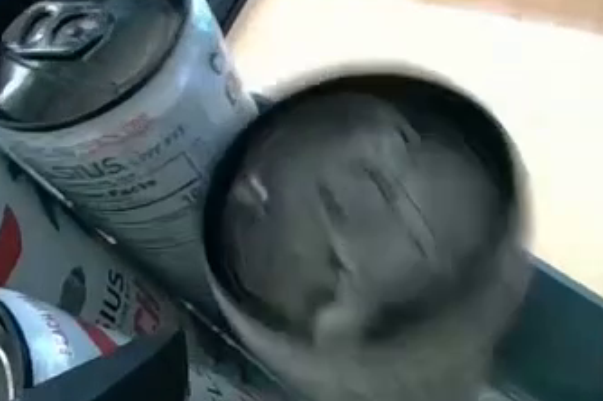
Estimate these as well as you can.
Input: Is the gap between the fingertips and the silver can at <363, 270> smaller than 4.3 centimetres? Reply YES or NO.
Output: YES.
